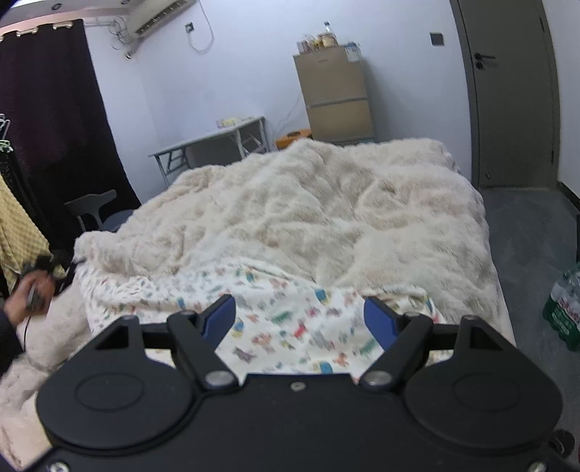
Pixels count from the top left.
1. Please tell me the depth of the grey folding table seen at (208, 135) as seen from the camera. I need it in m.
1.83 metres
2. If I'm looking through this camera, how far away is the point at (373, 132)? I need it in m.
1.46 metres
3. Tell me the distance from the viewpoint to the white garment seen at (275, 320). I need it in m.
0.30 metres
